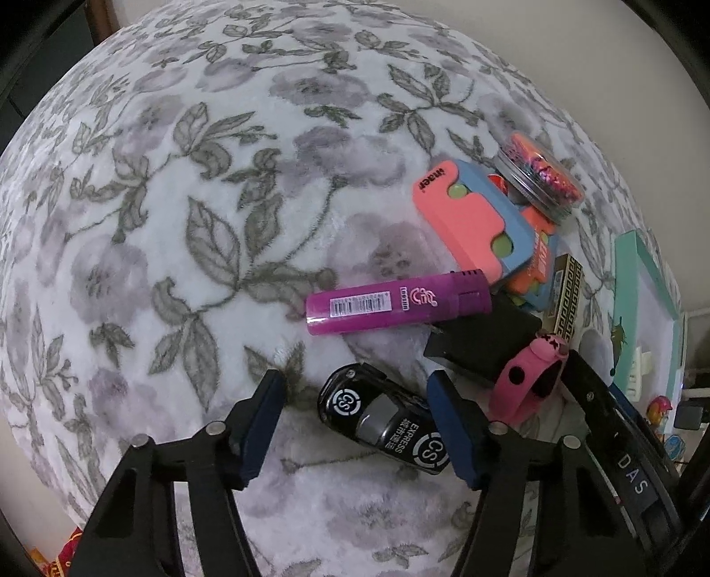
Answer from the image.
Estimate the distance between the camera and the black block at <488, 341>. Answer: approximately 111 mm
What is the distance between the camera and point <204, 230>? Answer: approximately 123 mm
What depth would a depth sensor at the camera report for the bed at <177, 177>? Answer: approximately 123 mm
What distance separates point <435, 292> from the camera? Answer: approximately 106 mm
